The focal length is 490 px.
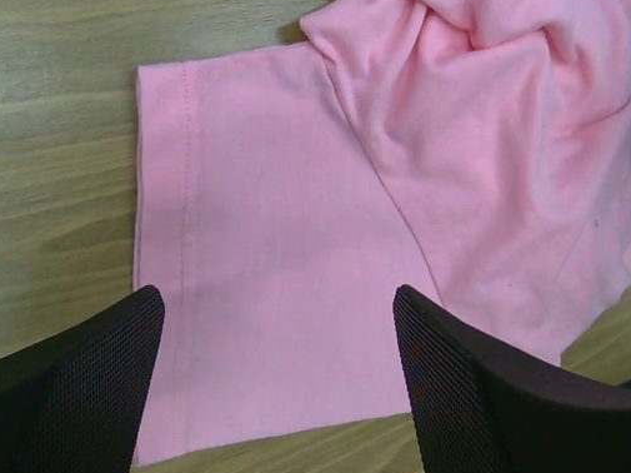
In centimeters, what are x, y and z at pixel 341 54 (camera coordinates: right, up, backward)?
(1.1, 7.8, -21.1)

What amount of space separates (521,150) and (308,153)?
10.2 centimetres

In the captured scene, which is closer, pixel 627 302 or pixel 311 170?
pixel 311 170

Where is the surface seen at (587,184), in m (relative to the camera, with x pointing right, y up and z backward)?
(0.144, 0.028, -0.264)

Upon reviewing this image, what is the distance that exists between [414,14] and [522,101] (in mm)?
66

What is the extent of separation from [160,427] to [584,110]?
0.271m

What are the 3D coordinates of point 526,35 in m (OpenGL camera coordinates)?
(0.094, 0.089, -0.221)

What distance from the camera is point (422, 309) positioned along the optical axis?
0.406 feet

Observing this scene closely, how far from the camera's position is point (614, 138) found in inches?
10.87

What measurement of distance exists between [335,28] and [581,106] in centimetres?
15.3

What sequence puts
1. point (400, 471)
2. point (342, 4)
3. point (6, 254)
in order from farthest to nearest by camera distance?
point (400, 471)
point (342, 4)
point (6, 254)

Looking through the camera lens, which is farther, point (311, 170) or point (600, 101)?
point (600, 101)

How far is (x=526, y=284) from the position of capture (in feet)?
0.869

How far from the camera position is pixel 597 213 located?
0.280 m

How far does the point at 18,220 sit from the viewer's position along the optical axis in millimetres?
177

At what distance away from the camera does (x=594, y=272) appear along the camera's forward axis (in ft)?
0.941

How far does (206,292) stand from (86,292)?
0.049 metres

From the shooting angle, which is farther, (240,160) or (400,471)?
(400,471)

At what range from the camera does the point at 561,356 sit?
0.327 m

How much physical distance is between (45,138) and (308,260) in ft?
0.398

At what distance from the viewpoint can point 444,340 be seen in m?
0.103

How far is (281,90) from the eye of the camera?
21.1 centimetres

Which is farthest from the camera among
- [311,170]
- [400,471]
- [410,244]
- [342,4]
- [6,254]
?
[400,471]
